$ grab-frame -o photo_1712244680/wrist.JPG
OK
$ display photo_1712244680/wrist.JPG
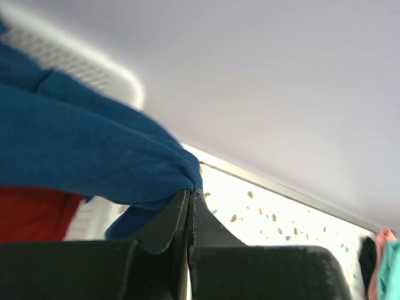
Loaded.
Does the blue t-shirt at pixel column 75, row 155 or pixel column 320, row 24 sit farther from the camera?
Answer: Pixel column 320, row 24
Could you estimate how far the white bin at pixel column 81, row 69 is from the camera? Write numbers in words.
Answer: Thirty-two centimetres
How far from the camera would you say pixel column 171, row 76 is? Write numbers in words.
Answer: Thirty-two centimetres
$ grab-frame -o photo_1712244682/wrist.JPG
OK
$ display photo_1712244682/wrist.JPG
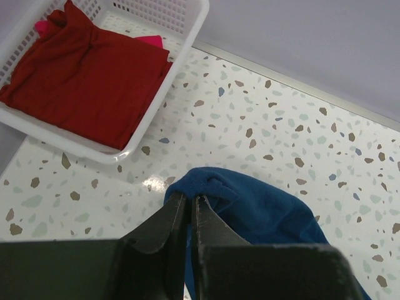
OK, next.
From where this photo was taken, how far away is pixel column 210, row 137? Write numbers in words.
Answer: Forty-eight centimetres
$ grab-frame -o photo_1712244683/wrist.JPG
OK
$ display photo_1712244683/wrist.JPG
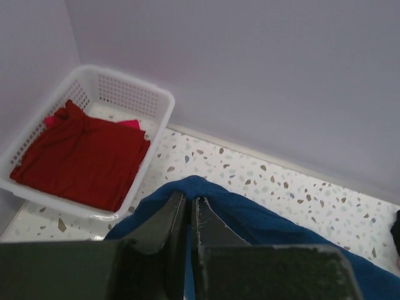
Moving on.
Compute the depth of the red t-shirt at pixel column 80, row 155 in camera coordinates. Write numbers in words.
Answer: Fifty-six centimetres
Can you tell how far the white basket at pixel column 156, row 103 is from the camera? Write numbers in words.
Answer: Sixty-four centimetres
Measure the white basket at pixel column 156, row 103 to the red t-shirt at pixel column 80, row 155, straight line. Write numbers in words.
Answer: Twenty-three centimetres
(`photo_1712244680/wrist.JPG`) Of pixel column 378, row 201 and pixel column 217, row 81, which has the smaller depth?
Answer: Pixel column 217, row 81
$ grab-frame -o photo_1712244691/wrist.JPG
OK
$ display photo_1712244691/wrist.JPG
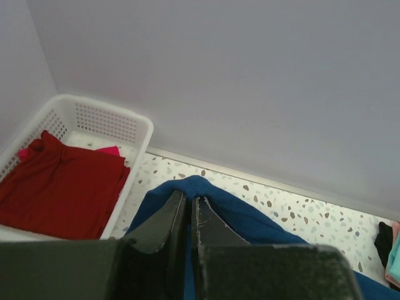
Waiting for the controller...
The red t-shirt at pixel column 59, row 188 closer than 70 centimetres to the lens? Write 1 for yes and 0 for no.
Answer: 1
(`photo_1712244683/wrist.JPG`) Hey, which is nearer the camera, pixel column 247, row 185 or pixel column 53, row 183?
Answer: Pixel column 53, row 183
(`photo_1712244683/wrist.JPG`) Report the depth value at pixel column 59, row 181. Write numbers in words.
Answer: Fifty-one centimetres
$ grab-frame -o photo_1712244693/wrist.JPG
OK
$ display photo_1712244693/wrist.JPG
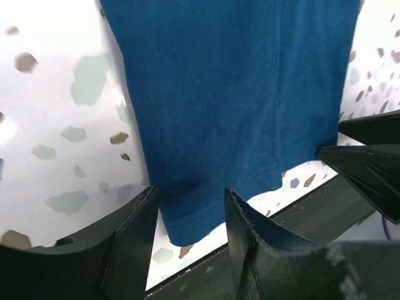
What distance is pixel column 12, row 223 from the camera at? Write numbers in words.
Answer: Twelve centimetres
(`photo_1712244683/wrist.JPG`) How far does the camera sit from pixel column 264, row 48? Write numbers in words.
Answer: Forty-six centimetres
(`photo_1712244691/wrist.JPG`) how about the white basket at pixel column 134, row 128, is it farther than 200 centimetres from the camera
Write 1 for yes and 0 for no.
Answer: 0
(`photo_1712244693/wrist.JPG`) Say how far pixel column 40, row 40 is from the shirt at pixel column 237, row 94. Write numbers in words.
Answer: Eleven centimetres
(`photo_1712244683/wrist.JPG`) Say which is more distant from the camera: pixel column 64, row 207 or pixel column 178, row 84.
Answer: Pixel column 178, row 84
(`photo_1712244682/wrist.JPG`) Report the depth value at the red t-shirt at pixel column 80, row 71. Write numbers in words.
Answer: Forty-four centimetres
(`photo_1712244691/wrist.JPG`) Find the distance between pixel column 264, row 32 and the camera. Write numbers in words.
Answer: Forty-one centimetres
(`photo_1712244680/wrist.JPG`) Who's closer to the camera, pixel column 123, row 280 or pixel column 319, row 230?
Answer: Pixel column 123, row 280
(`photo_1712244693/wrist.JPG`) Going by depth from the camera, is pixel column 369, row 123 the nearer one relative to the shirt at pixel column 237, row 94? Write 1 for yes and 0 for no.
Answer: 0
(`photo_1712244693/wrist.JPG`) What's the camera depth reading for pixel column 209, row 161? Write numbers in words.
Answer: Seventeen centimetres
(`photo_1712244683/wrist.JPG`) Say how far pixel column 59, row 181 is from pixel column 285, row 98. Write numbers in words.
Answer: Fifty-two centimetres
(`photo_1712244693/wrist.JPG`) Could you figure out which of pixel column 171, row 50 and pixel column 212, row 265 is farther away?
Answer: Pixel column 212, row 265
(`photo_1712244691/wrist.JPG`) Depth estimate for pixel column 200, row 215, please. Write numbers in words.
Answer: Ten centimetres
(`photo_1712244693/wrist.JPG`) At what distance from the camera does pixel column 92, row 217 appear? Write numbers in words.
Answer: Fifteen centimetres
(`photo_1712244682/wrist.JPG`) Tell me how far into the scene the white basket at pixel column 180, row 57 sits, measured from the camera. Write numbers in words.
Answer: Forty centimetres
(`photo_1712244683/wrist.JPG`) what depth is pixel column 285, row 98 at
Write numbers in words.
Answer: Fifty-five centimetres
